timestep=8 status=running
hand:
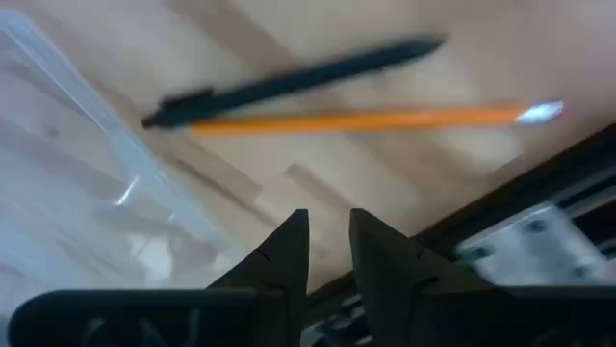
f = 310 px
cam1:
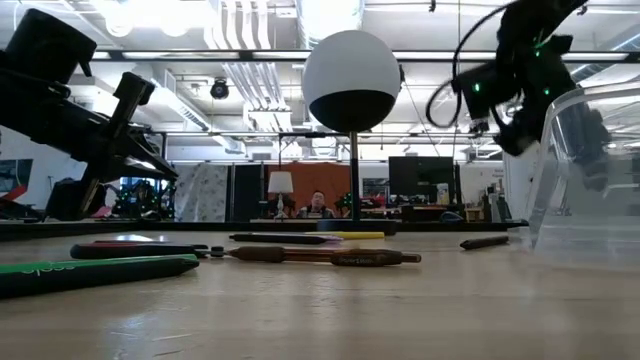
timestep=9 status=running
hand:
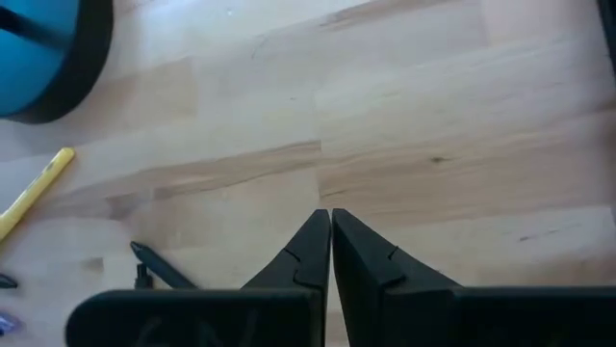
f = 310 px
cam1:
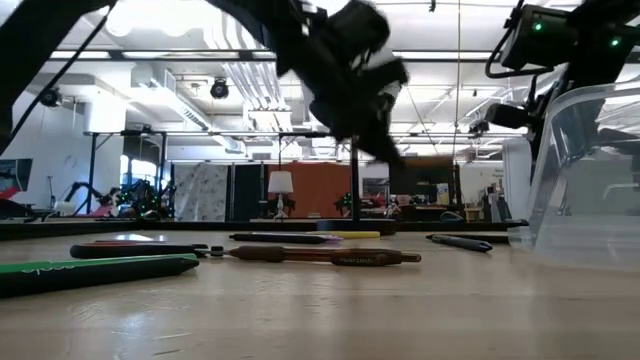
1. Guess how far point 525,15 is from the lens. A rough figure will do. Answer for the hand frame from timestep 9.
About 6 inches from the camera.
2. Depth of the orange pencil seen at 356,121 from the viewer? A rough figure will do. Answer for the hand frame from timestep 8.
Approximately 6 inches.
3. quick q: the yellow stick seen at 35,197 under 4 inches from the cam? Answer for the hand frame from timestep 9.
No
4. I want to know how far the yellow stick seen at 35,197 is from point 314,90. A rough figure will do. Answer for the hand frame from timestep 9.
~10 inches
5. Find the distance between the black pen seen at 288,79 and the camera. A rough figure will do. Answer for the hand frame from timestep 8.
About 6 inches from the camera.
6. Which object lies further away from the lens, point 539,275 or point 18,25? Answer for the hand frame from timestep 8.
Point 539,275.
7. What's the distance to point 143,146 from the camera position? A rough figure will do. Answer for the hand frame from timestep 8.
7 inches or so.
